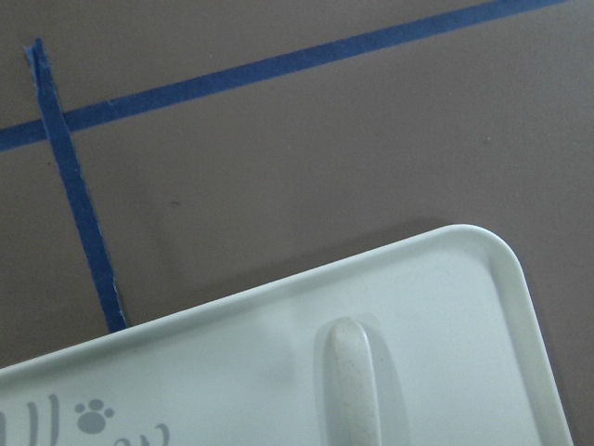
Prompt: What's the camera-distance offset of point 524,216 beyond point 16,325?
A: 17 cm
B: 4 cm
C: 37 cm
D: 8 cm
Response: B

Prompt: Checking: how far is point 465,391 from my camera right now?
A: 12 cm
B: 22 cm
C: 72 cm
D: 40 cm
Response: B

Prompt: What's the length of the vector from point 393,311 to point 380,297, in centimeters? Roughly is fine.
Response: 1 cm

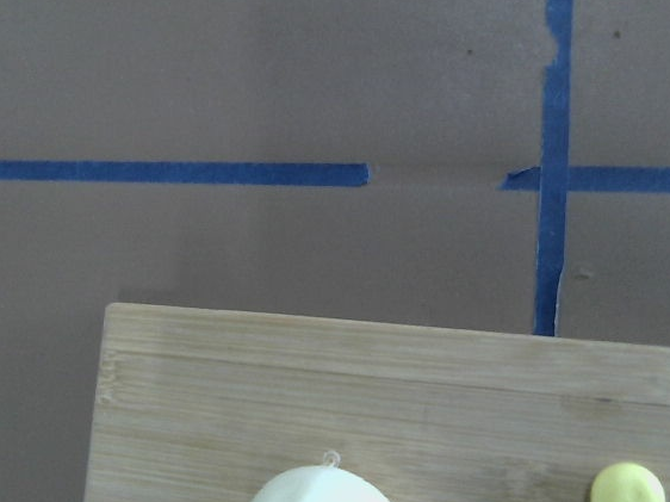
Prompt: Checking: how far is point 91,285 from my camera right now?
A: 52 cm
B: 107 cm
C: 221 cm
D: 25 cm
Response: D

Prompt: What's the length of the vector from point 159,451 to point 55,345?
A: 5 cm
B: 8 cm
Response: B

